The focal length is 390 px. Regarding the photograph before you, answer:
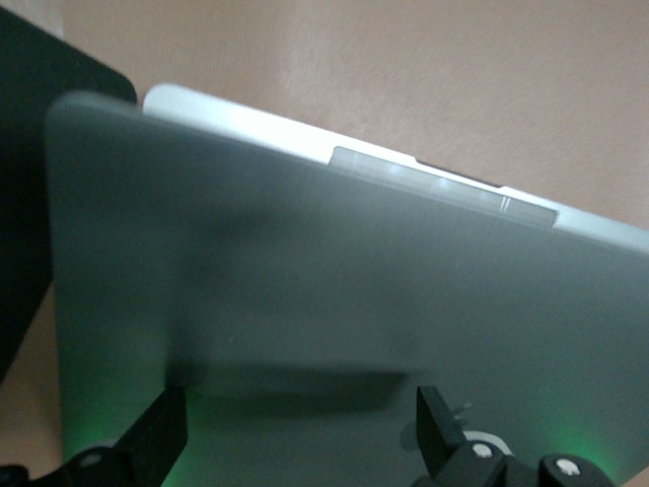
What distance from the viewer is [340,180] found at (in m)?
0.116

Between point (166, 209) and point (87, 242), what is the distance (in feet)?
0.085

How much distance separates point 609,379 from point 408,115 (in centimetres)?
16.6

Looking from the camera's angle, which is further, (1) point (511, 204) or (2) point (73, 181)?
(1) point (511, 204)

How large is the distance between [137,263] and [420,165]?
0.468 ft

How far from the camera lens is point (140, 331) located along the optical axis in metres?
0.133

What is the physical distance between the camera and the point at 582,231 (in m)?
0.225

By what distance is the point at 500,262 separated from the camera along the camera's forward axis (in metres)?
0.141

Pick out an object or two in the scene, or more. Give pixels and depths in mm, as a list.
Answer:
- lid [304, 283]: 133 mm

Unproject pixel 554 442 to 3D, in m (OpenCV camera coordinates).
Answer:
(0.126, 0.109, 0.217)

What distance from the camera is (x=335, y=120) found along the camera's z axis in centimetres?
19.2

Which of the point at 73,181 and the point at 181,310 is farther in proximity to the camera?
the point at 181,310

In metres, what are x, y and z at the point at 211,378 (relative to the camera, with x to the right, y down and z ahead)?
(-0.044, 0.050, 0.149)

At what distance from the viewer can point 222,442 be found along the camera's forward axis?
0.561 feet

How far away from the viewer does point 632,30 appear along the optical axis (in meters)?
0.218

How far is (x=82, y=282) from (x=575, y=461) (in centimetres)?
14.5

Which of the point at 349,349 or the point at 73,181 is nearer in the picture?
the point at 73,181

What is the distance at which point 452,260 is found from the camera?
13.7 centimetres
